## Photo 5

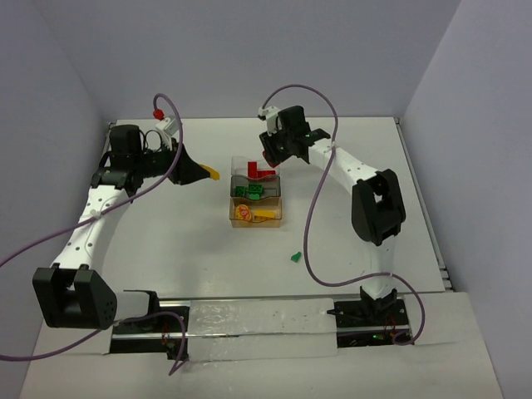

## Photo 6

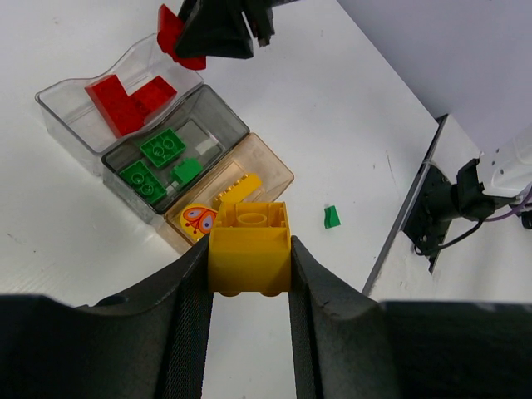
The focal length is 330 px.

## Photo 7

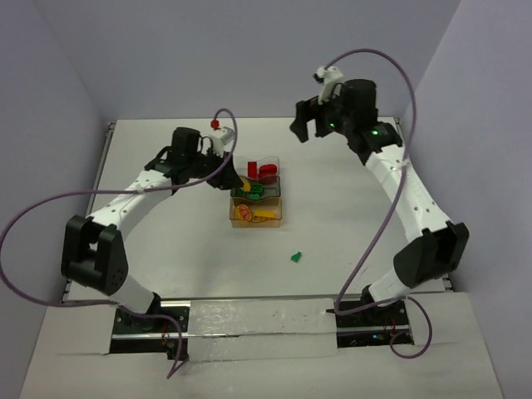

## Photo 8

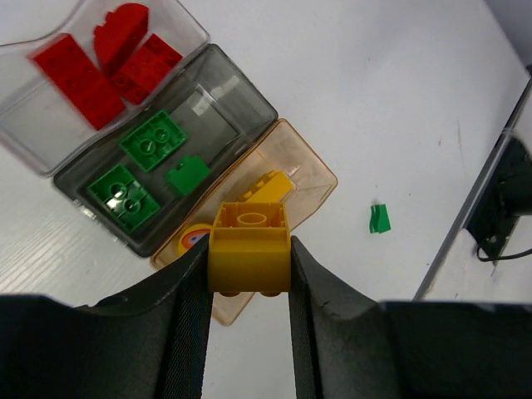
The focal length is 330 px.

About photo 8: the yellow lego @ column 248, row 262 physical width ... 3.1cm
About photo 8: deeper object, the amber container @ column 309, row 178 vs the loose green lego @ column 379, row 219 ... the loose green lego
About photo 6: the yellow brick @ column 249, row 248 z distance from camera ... 12.0cm
